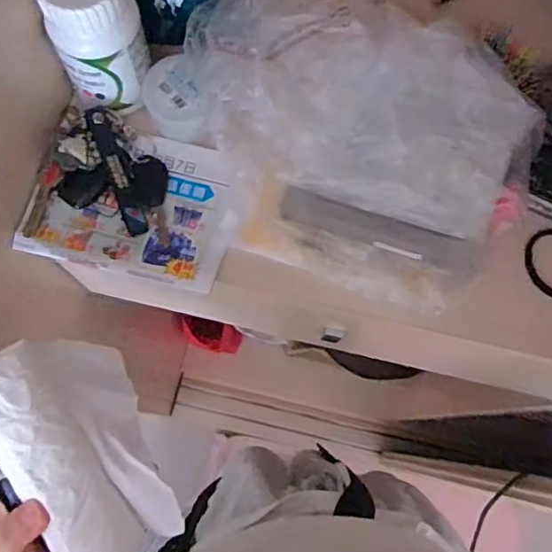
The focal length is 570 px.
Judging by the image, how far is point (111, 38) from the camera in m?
0.34

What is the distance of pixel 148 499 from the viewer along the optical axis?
317mm

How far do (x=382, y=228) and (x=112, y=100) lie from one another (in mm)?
210

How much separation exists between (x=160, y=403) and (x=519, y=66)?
3.477 feet

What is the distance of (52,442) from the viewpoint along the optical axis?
0.966 ft

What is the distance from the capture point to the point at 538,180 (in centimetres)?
41.1

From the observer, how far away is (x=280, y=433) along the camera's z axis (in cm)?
132.6

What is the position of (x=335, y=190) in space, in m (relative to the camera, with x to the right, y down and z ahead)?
(0.039, -0.056, 0.370)

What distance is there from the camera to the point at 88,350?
340 mm

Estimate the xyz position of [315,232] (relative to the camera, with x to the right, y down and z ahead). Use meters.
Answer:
(0.027, -0.030, 0.383)

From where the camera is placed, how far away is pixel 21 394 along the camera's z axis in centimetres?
28.6

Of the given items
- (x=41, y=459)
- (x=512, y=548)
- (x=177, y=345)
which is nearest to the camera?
(x=41, y=459)

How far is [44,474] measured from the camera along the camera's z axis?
0.962 feet

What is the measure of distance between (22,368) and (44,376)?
0.01 meters

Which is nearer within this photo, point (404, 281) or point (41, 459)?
point (41, 459)

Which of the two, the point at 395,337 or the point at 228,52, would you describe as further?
the point at 395,337

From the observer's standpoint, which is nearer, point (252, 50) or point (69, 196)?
point (252, 50)

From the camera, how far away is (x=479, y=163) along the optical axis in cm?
38.4

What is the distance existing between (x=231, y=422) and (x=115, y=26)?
113.1 cm

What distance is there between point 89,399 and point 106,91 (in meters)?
0.21

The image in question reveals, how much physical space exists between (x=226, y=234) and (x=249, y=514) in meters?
0.24

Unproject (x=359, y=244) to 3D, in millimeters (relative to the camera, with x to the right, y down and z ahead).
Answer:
(56, -21, 382)

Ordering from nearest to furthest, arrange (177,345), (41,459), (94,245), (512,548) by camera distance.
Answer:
(41,459) < (94,245) < (512,548) < (177,345)
